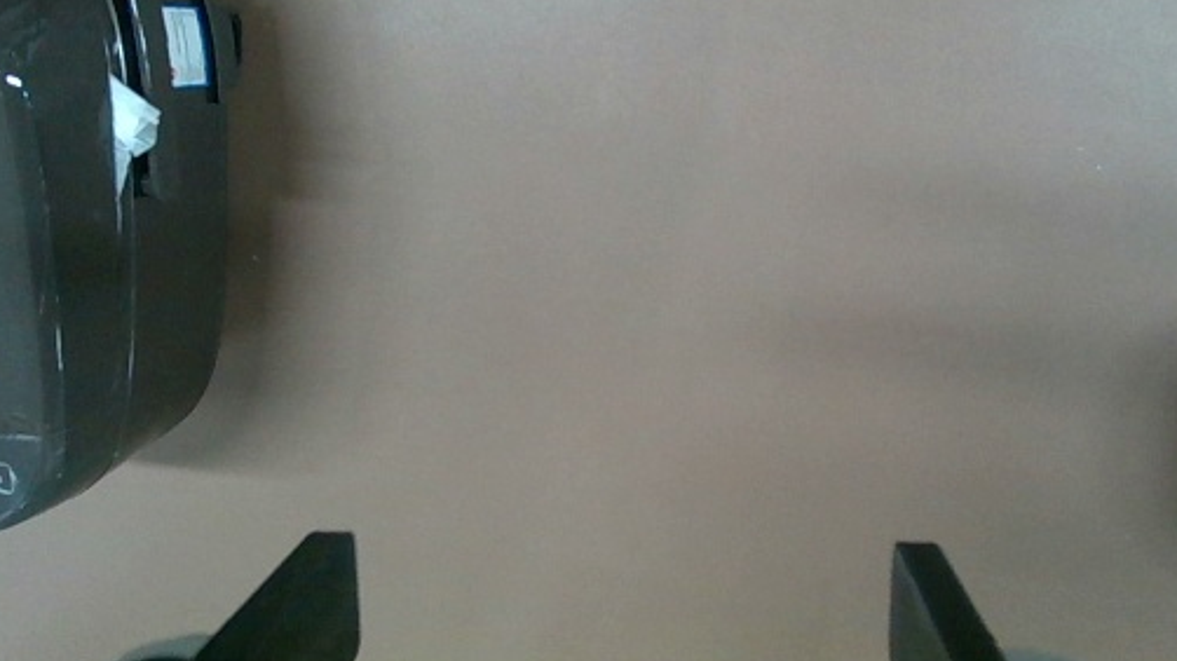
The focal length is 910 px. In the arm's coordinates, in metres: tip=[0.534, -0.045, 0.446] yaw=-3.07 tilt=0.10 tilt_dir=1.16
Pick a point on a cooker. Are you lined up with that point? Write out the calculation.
Cooker: pixel (55, 167)
Where the gripper would land: (699, 219)
Error right in the picture ≈ -0.306 m
Error up in the picture ≈ 0.058 m
Picture right, in the arm's axes = (cos(yaw), sin(yaw)) = (cos(-3.07), sin(-3.07)) = (-0.997, -0.072)
Picture up, in the arm's axes = (-sin(yaw), cos(yaw)) = (0.072, -0.997)
Move = error right × picture right + error up × picture up = -0.306 × (-0.997, -0.072) + 0.058 × (0.072, -0.997) = (0.309, -0.036) m
Goal = tip + move = (0.534, -0.045) + (0.309, -0.036) = (0.843, -0.081) m
Length of the move = √(0.309² + (-0.036)²) = 0.311 m
Lined up (within 0.02 m)? 0.311 ≥ 0.02, so no
